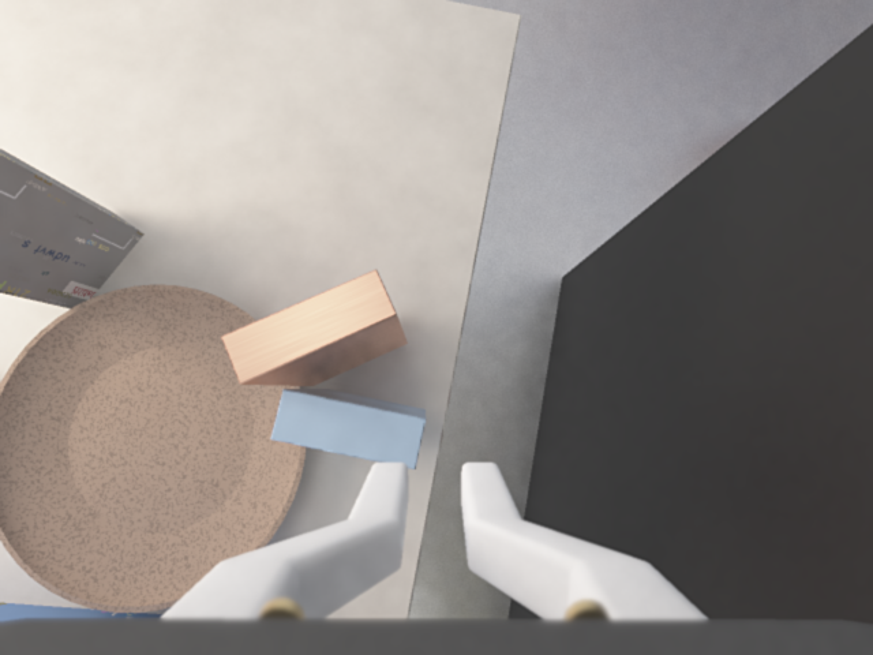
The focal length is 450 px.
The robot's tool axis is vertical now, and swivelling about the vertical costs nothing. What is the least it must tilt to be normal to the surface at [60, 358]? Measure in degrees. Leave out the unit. 24
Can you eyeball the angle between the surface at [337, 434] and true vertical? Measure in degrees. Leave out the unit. 90
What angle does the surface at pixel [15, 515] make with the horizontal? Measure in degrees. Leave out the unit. 32
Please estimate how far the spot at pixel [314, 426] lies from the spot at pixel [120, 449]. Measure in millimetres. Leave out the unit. 239
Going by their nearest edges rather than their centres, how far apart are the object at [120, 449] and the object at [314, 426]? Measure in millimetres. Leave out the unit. 7
